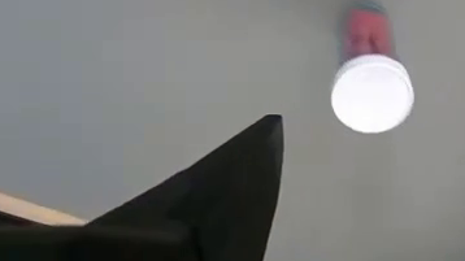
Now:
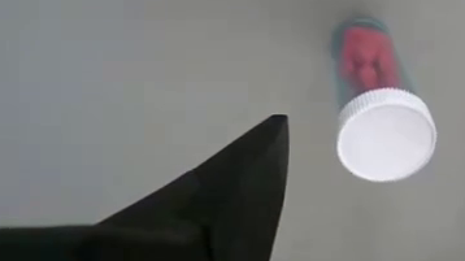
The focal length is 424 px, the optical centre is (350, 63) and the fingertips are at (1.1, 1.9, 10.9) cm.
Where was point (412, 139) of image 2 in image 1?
[394, 97]
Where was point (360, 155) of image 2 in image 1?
[351, 108]
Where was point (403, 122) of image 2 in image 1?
[386, 81]
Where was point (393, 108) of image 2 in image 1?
[378, 69]
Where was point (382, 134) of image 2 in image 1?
[369, 91]
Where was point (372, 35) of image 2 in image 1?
[370, 17]
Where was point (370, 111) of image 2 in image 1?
[359, 71]
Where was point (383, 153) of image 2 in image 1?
[371, 108]
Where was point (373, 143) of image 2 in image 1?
[362, 99]
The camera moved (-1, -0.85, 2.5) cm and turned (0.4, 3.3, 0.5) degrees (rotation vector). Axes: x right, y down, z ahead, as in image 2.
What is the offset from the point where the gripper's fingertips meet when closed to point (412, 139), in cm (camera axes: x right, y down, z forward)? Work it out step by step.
Same point in image 1: (394, 97)
Lens distortion: small
With the camera's turn undone = (394, 97) rotated by (-0.4, -3.3, -0.5) degrees = (370, 100)
Disparity in x = 370 - 412 = -42 px
Pixels from centre = 370 - 350 = 20 px
Depth = (focal length * move right - pixels from centre * move ahead) / disparity = (424 * (-1) - 20 * 2.5) / (-42) = (-424 - 50) / (-42) = -474 / (-42) = 11.3 cm
Right of the camera = (x - centre x) * depth / focal length = (412 - 350) * 11.3 / 424 = 1.7 cm
Down from the camera = (y - centre y) * depth / focal length = (139 - 63) * 11.3 / 424 = 2.0 cm
From the fingertips = (right, down, depth) - fingertips = (1.7, 2.0, 11.3) - (1.1, 1.9, 10.9) = (0.6, 0.1, 0.4) cm
Between the fingers? yes
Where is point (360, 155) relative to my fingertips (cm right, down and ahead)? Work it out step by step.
Same point in image 1: (351, 108)
Lens distortion: small
With the camera's turn undone = (351, 108) rotated by (-0.4, -3.3, -0.5) degrees = (327, 111)
Disparity in y = 111 - 155 = -44 px
Pixels from centre = 111 - 63 = 48 px
Depth = (focal length * move down - pixels from centre * move ahead) / disparity = (424 * (-0.85) - 48 * 2.5) / (-44) = (-360.4 - 120) / (-44) = -480.4 / (-44) = 10.9 cm
Right of the camera = (x - centre x) * depth / focal length = (360 - 350) * 10.9 / 424 = 0.3 cm
Down from the camera = (y - centre y) * depth / focal length = (155 - 63) * 10.9 / 424 = 2.4 cm
From the fingertips = (right, down, depth) - fingertips = (0.3, 2.4, 10.9) - (1.1, 1.9, 10.9) = (-0.8, 0.5, 0.0) cm
Between the fingers? yes
